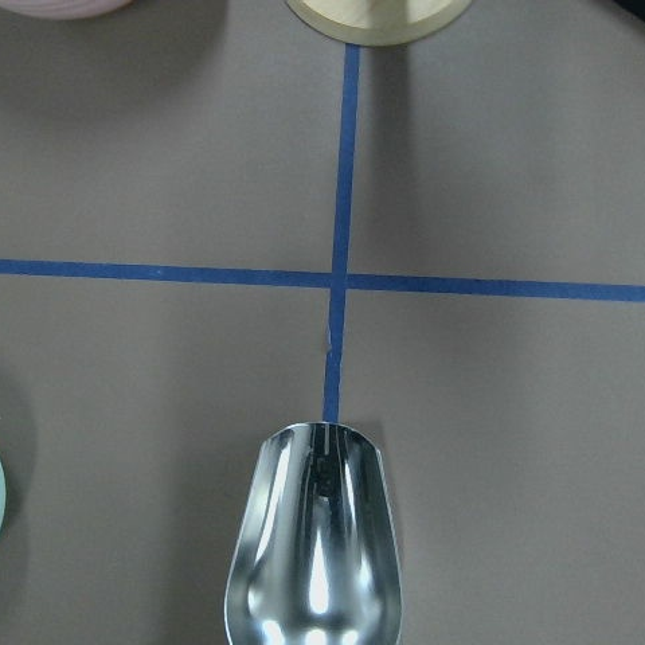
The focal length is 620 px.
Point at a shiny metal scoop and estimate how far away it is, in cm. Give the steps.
Location: (315, 571)
Endpoints: (239, 534), (393, 534)
Span in the image = 393 − 239 = 154 px
Actual span ≈ 8.8 cm
Depth = focal length × actual span / span in the image = 620 × 8.8 / 154 = 35.4 cm
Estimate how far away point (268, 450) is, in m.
0.371
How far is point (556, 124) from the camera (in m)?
0.391
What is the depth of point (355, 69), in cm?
40.9
